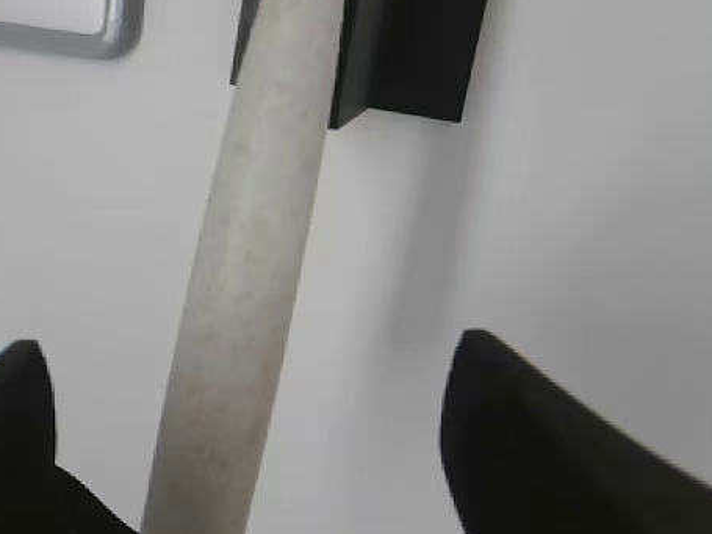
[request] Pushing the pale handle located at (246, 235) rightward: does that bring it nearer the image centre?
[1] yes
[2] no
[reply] [1]
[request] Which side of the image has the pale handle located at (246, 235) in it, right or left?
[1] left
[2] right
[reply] [1]
